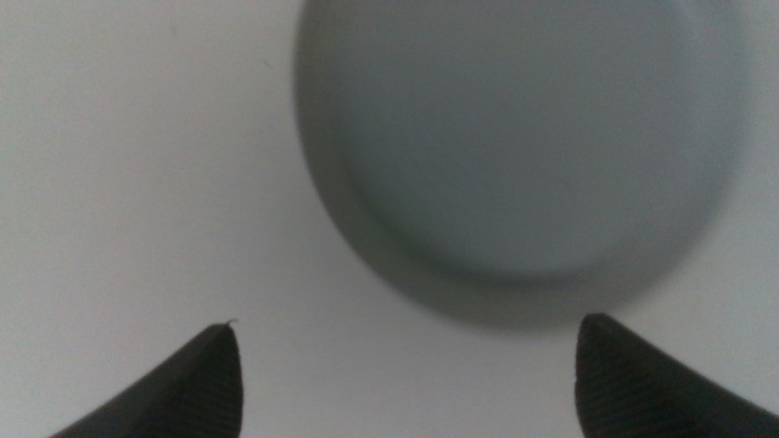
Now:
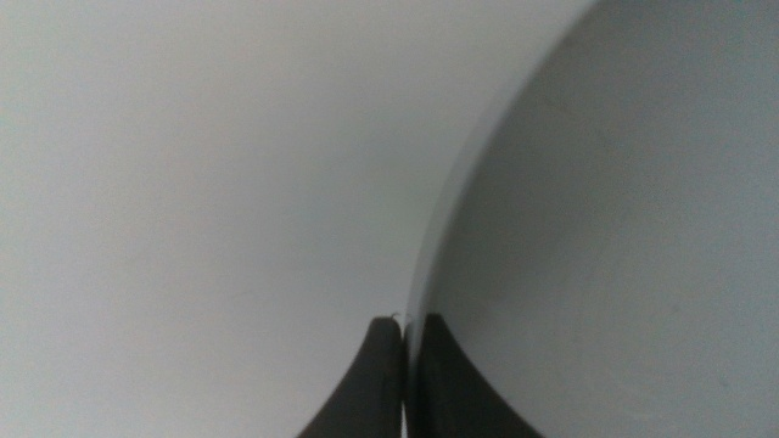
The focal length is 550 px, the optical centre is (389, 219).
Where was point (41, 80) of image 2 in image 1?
out of view
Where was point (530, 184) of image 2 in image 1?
out of view
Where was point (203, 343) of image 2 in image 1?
[209, 109]
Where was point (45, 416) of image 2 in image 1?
[80, 174]
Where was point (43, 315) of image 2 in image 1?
[77, 81]
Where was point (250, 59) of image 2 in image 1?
out of view
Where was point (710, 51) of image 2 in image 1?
out of view
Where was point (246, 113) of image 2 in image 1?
out of view
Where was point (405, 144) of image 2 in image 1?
out of view
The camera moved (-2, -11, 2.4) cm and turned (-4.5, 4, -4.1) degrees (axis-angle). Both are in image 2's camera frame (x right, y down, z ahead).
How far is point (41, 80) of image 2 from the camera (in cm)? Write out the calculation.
Same point in image 1: out of view, so can't triangulate
Estimated depth ≈ 16.3 cm
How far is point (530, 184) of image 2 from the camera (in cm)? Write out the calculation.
Same point in image 1: out of view, so can't triangulate
Estimated depth ≈ 12.4 cm
